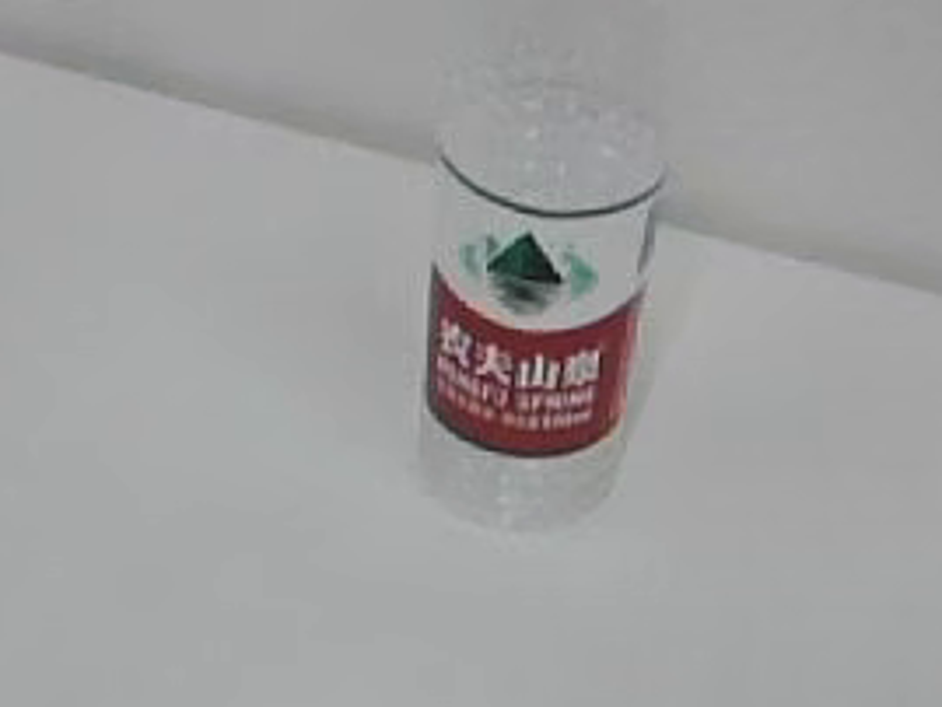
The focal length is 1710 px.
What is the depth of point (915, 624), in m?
0.517
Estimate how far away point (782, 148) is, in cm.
63.0
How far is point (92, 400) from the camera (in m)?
0.556
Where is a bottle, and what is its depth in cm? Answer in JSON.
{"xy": [551, 169], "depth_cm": 44.3}
